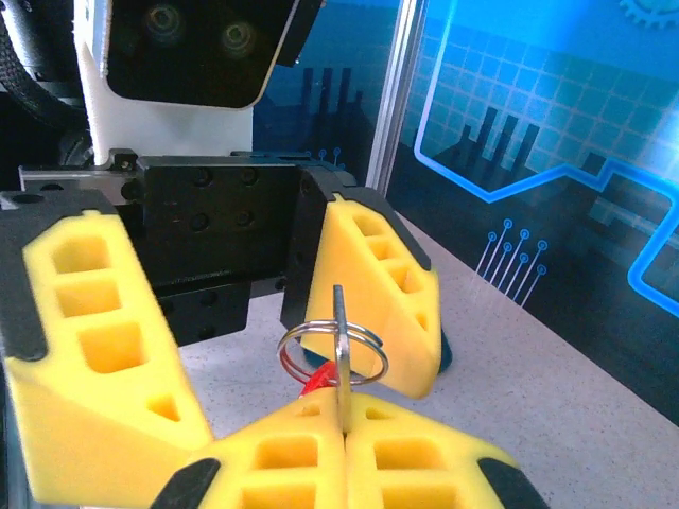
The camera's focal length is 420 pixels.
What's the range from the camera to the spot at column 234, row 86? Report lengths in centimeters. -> 12 cm from the camera.
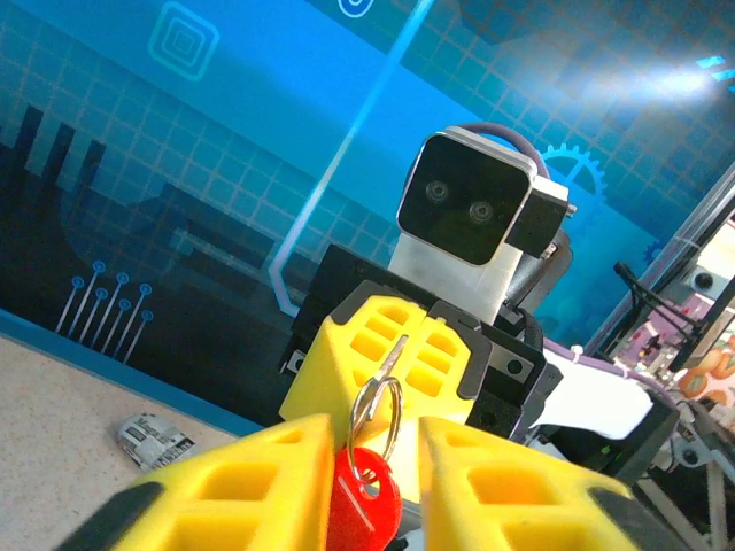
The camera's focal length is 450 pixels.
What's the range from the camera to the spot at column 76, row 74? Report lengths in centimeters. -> 58 cm from the camera.
